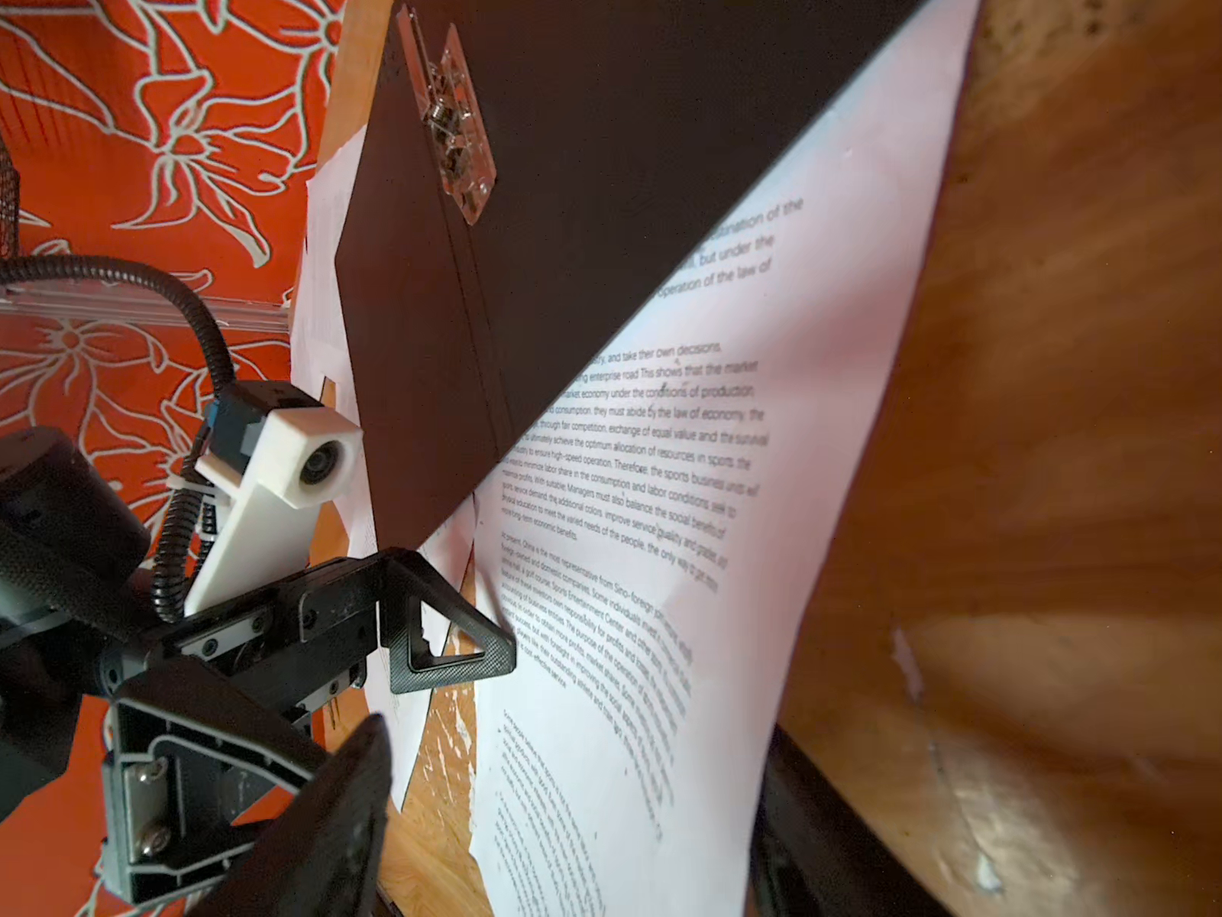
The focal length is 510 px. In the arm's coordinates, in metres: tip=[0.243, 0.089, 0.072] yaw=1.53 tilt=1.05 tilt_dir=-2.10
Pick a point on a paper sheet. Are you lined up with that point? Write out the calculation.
Paper sheet: pixel (657, 510)
Spot straight below the gripper: (764, 653)
Offset right in the picture ≈ -0.037 m
Offset up in the picture ≈ 0.029 m
Picture right, in the arm's axes = (cos(yaw), sin(yaw)) = (cos(1.53), sin(1.53)) = (0.041, 0.999)
Picture up, in the arm's axes = (-sin(yaw), cos(yaw)) = (-0.999, 0.041)
Move = offset right × picture right + offset up × picture up = -0.037 × (0.041, 0.999) + 0.029 × (-0.999, 0.041) = (-0.030, -0.036) m
Goal = tip + move = (0.243, 0.089) + (-0.030, -0.036) = (0.213, 0.053) m
Length of the move = √((-0.030)² + (-0.036)²) = 0.047 m
Lined up (within 0.02 m)? 0.047 ≥ 0.02, so no
